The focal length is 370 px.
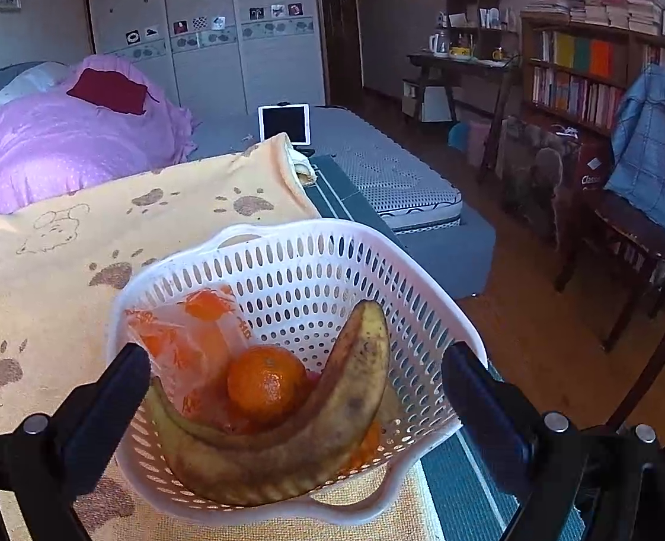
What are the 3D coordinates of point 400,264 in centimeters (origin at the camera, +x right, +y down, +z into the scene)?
(3.9, -0.3, 20.8)

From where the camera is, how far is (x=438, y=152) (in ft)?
8.823

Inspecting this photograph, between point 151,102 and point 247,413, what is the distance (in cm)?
210.5

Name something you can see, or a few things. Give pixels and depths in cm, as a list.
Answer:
- brown-spotted banana (332, 407): 14.0 cm
- orange-printed plastic bag (190, 349): 17.2 cm
- white perforated plastic basket (296, 271): 24.8 cm

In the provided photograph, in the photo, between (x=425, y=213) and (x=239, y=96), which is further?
(x=239, y=96)

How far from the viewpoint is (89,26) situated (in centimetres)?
248.8

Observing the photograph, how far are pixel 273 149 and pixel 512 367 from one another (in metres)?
1.000

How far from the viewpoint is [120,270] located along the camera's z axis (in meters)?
0.305

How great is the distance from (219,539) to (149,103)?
2.109m

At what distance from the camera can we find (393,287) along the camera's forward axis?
8.62 inches

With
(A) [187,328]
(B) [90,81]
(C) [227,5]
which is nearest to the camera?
(A) [187,328]

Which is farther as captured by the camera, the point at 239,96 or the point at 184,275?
the point at 239,96

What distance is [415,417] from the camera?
188mm

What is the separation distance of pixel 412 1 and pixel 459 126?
1701mm

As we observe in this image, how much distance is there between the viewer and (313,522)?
0.153 meters

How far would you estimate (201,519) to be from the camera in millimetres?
96

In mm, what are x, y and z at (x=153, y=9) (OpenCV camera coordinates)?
(-1712, -2587, 2607)

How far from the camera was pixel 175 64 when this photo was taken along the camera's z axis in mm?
3011
